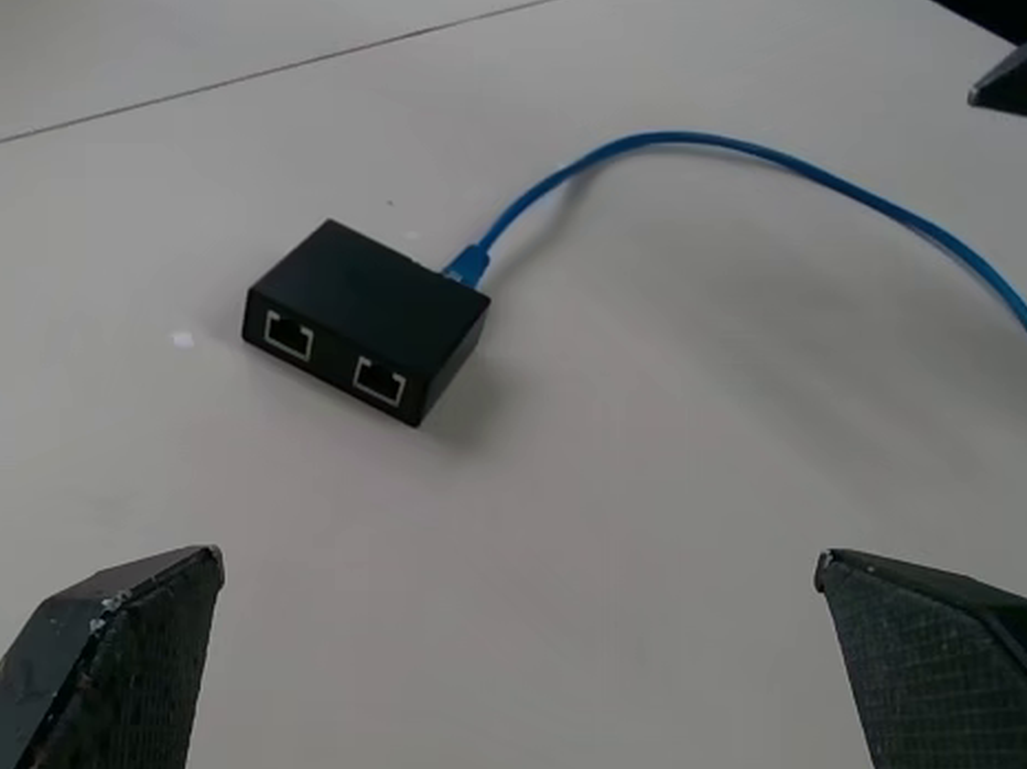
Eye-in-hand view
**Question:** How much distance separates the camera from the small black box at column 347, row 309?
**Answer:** About 227 mm

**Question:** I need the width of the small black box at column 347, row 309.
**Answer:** About 56 mm

